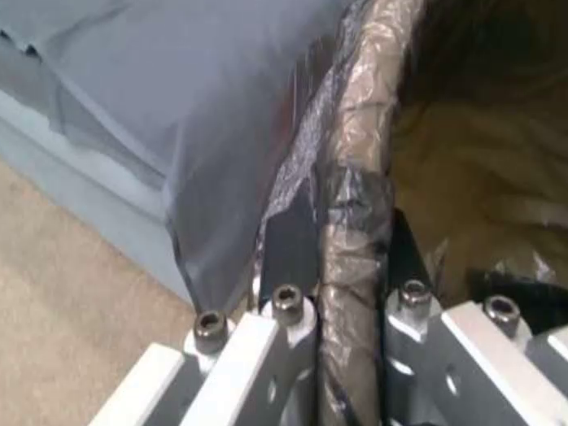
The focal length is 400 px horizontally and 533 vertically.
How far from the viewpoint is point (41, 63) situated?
442 millimetres

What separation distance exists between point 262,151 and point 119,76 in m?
0.16

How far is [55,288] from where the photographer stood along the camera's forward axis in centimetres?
64.4

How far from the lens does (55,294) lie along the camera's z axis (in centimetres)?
63.8

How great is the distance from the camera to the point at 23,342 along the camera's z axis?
0.59 metres

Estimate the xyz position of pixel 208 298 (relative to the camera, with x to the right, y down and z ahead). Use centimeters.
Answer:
(-8.2, 7.1, 44.3)

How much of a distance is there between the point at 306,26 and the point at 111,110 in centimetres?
22.4

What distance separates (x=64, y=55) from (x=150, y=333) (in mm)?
305

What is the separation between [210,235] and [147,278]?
28.2cm

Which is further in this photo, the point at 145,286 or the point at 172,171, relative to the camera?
the point at 145,286

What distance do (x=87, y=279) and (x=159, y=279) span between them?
12.7 cm

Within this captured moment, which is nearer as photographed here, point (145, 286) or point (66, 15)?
point (66, 15)

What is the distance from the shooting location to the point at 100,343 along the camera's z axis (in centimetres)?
58.5

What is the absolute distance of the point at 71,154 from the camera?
0.51 m

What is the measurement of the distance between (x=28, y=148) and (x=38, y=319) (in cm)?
21.7

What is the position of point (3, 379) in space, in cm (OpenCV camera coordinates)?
(-38.4, 17.1, 55.8)

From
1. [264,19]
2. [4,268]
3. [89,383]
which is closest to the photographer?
[264,19]

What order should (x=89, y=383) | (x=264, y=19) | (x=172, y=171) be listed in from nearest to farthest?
(x=172, y=171), (x=264, y=19), (x=89, y=383)

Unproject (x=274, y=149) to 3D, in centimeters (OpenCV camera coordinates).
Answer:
(-1.0, -5.4, 45.0)

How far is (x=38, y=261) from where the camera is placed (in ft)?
2.22

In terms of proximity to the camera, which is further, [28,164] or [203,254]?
[28,164]

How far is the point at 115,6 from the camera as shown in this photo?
0.50 metres

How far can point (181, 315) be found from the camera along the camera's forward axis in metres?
0.60
